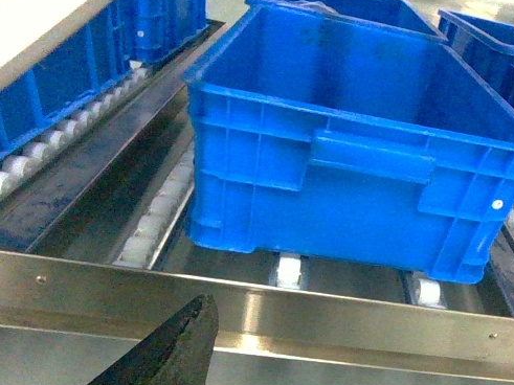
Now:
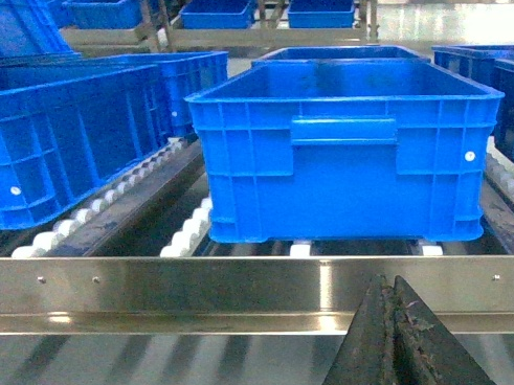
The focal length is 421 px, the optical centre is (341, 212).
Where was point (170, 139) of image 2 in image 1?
[131, 63]
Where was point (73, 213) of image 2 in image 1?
[8, 163]
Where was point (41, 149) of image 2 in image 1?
out of view
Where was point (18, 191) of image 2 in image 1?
out of view
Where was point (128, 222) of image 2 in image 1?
[83, 192]
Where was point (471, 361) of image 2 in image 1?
on the gripper
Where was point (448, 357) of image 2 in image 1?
on the gripper
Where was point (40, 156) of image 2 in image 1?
out of view
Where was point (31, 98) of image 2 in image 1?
out of view
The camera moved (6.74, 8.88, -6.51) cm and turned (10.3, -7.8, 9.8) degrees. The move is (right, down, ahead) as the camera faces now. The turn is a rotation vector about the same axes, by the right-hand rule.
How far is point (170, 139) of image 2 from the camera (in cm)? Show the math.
In image 1: (131, 63)
Lens distortion: small
Corrected for the turn = (131, 63) rotated by (-10.3, 7.8, -9.8) degrees = (191, 179)
Shift in y = 179 − 139 = 40 px
Pixels from centre = 179 − 212 = -33 px
Depth = (focal length × move down − pixels from centre × move ahead) ÷ shift = (421 × 8.88 − (-33) × (-6.51)) ÷ 40 = (3738.48 − 214.83) ÷ 40 = 3523.65 ÷ 40 = 88.1 cm
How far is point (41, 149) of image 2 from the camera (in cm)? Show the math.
In image 1: out of view, so can't triangulate
Depth ≈ 50.4 cm
